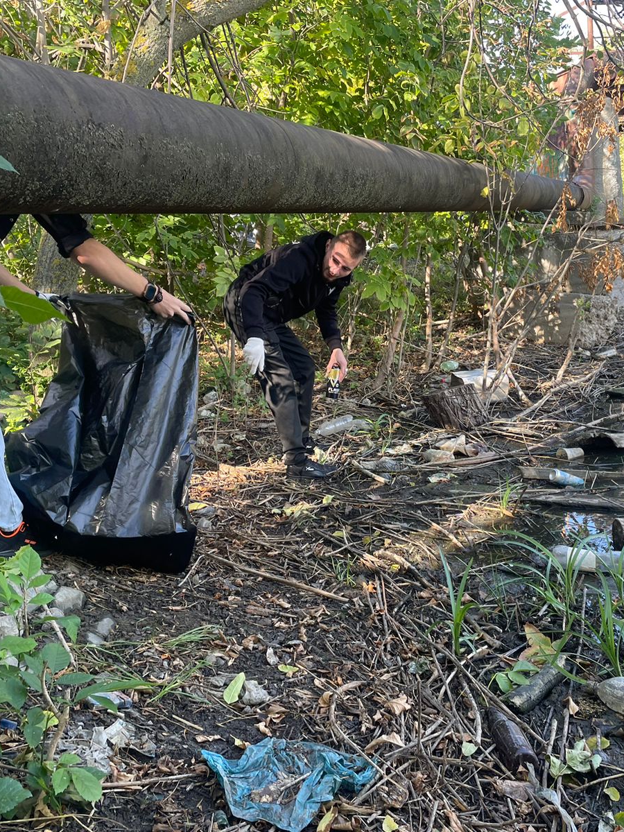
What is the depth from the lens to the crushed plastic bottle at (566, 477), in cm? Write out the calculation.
Edge pixels: (549, 474), (583, 484)
Physical span parallel to the image plane ≈ 19.1 cm
Span in pixels = √((583 - 549)² + (484 - 474)²) = 35 px
Focal length ≈ 830 px
Depth = focal length × physical span / span in pixels = 830 × 19.1 / 35 = 452.9 cm
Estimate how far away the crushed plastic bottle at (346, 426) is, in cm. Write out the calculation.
Edge pixels: (315, 431), (370, 422)
Physical span parallel to the image plane ≈ 36.5 cm
Span in pixels = √((370 - 315)² + (431 - 422)²) = 56 px
Depth = focal length × physical span / span in pixels = 830 × 36.5 / 56 = 541.0 cm
